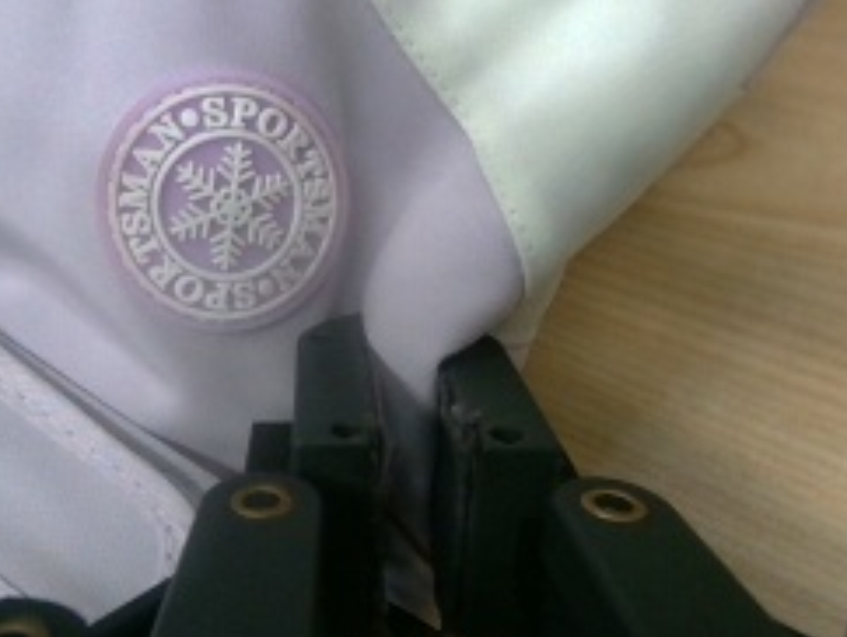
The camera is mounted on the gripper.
the round snowflake badge located at (222, 197) measured width ... 1.0 inches
